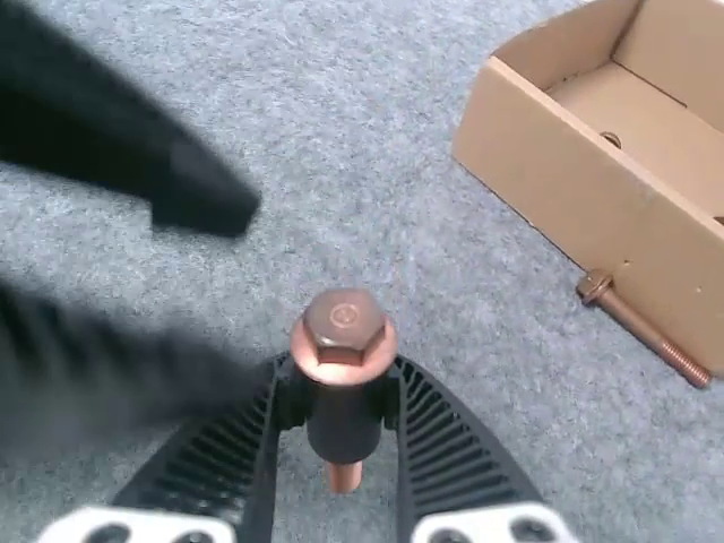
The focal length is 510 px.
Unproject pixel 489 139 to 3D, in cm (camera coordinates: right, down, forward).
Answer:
(6.4, -7.3, 28.2)

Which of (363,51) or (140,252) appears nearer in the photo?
(140,252)

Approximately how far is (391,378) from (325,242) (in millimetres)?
155

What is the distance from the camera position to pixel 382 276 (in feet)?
0.852

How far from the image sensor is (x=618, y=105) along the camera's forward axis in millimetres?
358

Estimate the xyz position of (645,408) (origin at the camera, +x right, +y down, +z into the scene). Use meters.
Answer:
(0.128, 0.064, 0.241)

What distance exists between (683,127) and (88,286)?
15.07 inches

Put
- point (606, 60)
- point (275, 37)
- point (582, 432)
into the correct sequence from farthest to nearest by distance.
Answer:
point (606, 60) → point (275, 37) → point (582, 432)

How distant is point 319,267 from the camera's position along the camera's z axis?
25.7 cm

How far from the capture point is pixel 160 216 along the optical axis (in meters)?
0.085

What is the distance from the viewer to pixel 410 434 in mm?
100

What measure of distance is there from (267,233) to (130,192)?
183 millimetres

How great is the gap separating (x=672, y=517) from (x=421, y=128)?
24.2 cm

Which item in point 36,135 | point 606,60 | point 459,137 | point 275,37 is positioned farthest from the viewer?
point 606,60

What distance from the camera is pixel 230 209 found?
83mm

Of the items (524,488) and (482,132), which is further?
(482,132)

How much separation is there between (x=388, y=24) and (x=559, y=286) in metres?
0.233

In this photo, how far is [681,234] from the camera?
0.759ft

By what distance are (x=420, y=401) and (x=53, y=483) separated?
0.162 meters

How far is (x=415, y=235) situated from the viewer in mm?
276

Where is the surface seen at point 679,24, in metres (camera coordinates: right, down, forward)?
(0.210, -0.170, 0.350)

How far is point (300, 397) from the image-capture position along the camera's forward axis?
11.9 centimetres

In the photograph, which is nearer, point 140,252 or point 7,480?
point 7,480
